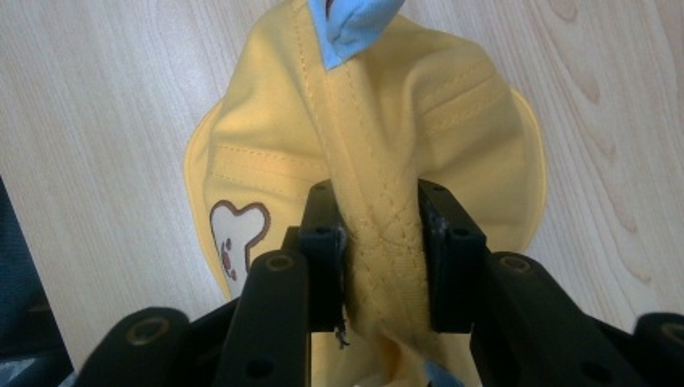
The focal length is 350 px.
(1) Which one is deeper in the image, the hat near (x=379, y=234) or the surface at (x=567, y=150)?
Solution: The surface at (x=567, y=150)
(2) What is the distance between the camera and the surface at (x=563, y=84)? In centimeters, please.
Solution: About 21.1 centimeters
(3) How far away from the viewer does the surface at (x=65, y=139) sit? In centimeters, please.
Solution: About 20.7 centimeters
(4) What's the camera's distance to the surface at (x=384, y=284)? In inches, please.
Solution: About 3.3 inches
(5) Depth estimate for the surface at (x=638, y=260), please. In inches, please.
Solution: About 8.6 inches
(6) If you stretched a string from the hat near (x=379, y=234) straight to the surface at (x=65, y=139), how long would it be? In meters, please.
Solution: About 0.216 meters
